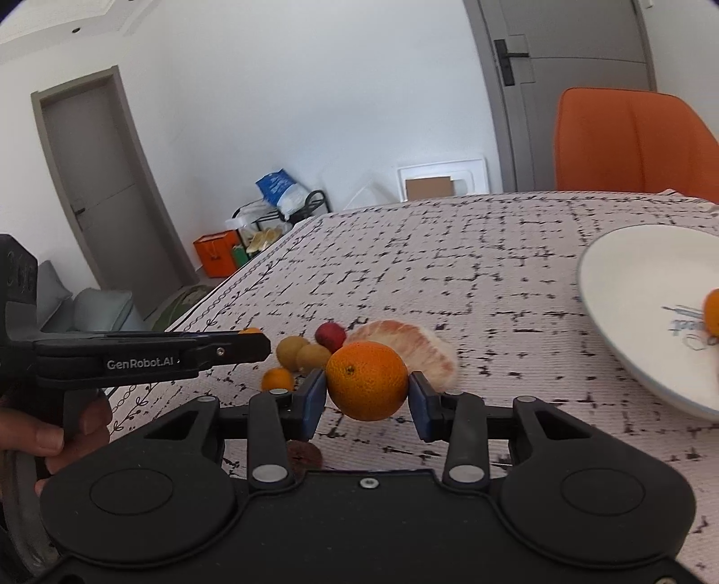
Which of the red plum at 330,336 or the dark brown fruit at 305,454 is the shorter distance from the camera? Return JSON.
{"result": "dark brown fruit"}

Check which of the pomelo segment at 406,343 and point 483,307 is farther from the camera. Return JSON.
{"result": "point 483,307"}

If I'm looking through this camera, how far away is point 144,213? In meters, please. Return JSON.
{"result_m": 2.17}

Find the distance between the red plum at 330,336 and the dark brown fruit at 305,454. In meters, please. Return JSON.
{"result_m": 0.10}

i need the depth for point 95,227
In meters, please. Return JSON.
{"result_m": 1.79}

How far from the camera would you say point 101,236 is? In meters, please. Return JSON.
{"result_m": 1.84}

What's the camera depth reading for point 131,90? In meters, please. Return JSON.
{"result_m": 1.78}

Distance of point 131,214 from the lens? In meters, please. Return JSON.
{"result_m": 2.07}

